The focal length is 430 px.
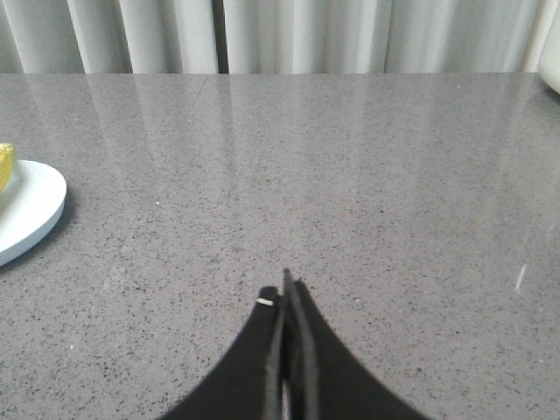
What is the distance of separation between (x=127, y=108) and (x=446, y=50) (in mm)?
546

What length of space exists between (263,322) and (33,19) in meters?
0.83

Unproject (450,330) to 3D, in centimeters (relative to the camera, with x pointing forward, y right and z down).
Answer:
(30.0, 12.0, 9.0)

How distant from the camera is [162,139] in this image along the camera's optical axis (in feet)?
1.81

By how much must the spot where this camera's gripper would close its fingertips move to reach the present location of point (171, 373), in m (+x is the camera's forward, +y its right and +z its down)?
(0.159, -0.070, 0.078)

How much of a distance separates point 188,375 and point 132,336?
53mm

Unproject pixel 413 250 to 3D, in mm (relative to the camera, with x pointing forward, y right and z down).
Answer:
(370, 117, 43)

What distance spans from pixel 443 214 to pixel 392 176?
7.8cm

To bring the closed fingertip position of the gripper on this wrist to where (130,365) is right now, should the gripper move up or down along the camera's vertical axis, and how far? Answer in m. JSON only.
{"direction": "down", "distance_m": 0.075}

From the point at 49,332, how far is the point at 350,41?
0.65 m

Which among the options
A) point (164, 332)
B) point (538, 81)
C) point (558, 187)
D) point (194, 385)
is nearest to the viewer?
point (194, 385)

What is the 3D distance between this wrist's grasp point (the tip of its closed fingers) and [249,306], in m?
0.21

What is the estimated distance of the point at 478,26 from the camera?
0.74 metres

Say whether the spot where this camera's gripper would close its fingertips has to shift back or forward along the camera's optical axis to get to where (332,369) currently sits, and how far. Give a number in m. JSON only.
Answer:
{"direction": "back", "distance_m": 0.042}

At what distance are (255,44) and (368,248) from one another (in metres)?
0.51

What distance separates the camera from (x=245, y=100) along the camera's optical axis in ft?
2.17

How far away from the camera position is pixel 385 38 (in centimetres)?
75.3

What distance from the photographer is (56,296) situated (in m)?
0.33

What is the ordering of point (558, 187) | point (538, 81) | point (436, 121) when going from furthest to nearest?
1. point (538, 81)
2. point (436, 121)
3. point (558, 187)

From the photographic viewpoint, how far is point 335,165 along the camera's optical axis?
493 mm

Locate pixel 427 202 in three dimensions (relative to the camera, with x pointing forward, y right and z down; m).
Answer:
(0.429, 0.149, 0.003)

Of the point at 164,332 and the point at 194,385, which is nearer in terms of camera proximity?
the point at 194,385

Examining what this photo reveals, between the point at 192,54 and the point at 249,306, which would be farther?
the point at 192,54

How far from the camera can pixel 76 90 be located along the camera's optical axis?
701 millimetres

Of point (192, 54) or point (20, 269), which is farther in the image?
point (192, 54)

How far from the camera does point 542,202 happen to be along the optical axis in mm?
427

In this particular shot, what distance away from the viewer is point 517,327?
30.2 centimetres
